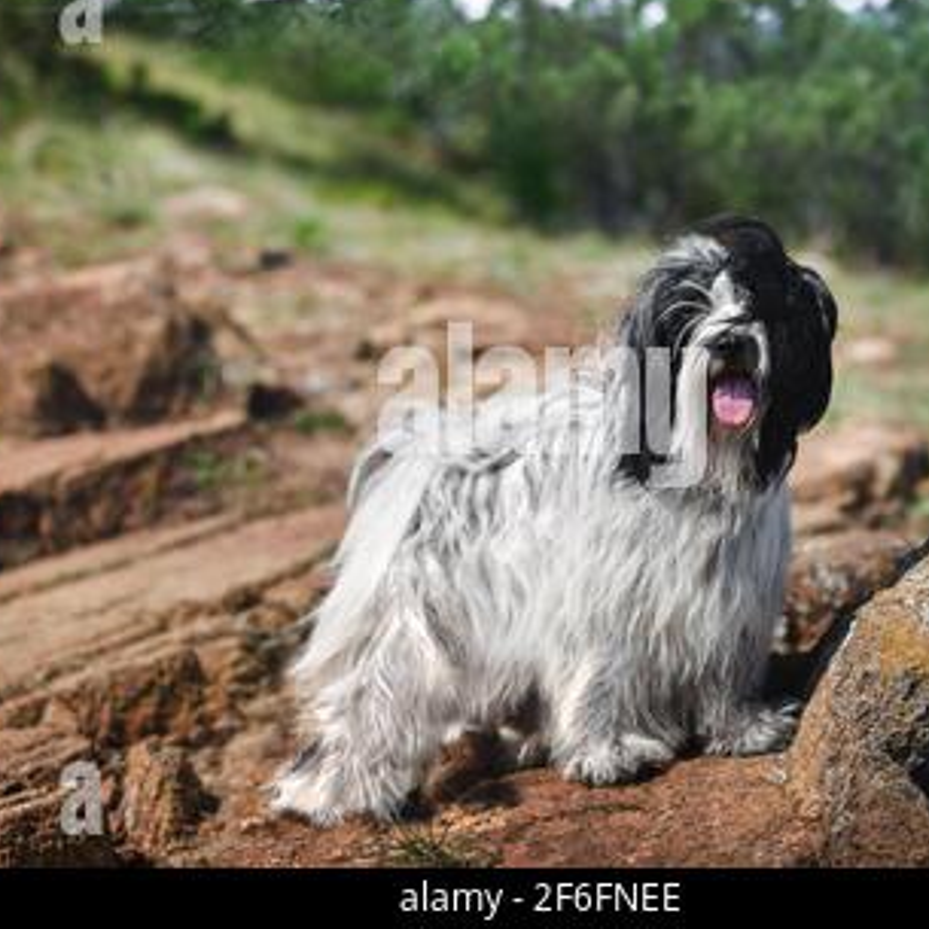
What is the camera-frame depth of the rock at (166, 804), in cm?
577.7
